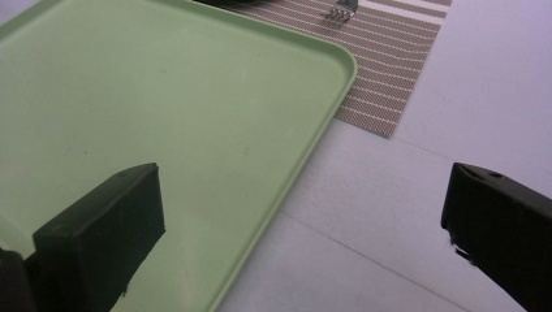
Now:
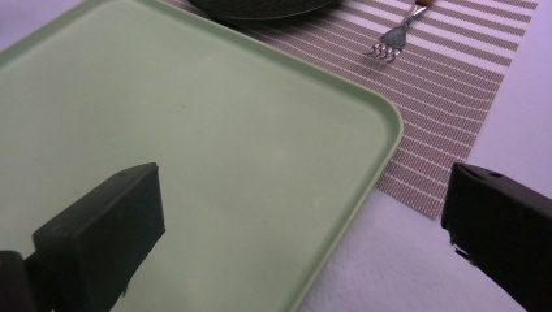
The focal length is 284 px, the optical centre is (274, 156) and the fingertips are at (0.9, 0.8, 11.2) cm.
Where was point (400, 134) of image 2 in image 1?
[354, 73]
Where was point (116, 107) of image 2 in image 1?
[100, 78]
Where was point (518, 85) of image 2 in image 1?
[454, 32]
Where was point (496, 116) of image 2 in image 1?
[435, 56]
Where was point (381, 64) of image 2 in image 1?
[338, 24]
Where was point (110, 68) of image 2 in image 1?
[91, 46]
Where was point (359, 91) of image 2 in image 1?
[319, 44]
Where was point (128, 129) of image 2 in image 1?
[114, 95]
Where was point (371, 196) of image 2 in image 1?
[333, 126]
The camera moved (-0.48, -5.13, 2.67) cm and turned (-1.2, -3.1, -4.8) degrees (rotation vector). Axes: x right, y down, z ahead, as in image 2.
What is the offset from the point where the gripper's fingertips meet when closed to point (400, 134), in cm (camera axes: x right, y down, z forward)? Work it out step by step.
In image 1: (354, 73)
Lens distortion: small
With the camera's turn undone = (354, 73) rotated by (1.2, 3.1, 4.8) degrees = (379, 73)
Shift in y = 73 − 134 = -61 px
Pixels from centre = 73 − 156 = -83 px
Depth = (focal length × move down − pixels from centre × move ahead) / shift = (284 × (-5.13) − (-83) × 2.67) / (-61) = (-1456.92 − (-221.61)) / (-61) = -1235.31 / (-61) = 20.3 cm
Right of the camera = (x − centre x) × depth / focal length = (400 − 274) × 20.3 / 284 = 9.0 cm
Down from the camera = (y − centre y) × depth / focal length = (134 − 156) × 20.3 / 284 = -1.6 cm
From the fingertips = (right, down, depth) − fingertips = (9.0, -1.6, 20.3) − (0.9, 0.8, 11.2) = (8.1, -2.4, 9.1) cm
Between the fingers? no
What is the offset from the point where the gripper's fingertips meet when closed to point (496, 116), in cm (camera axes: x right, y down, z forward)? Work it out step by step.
In image 1: (435, 56)
Lens distortion: small
With the camera's turn undone = (435, 56) rotated by (1.2, 3.1, 4.8) degrees = (466, 61)
Shift in y = 61 − 116 = -55 px
Pixels from centre = 61 − 156 = -95 px
Depth = (focal length × move down − pixels from centre × move ahead) / shift = (284 × (-5.13) − (-95) × 2.67) / (-55) = (-1456.92 − (-253.65)) / (-55) = -1203.27 / (-55) = 21.9 cm
Right of the camera ≈ 17.3 cm
Down from the camera ≈ -3.2 cm
From the fingertips = (right, down, depth) − fingertips = (17.3, -3.2, 21.9) − (0.9, 0.8, 11.2) = (16.4, -4.0, 10.7) cm
Between the fingers? no
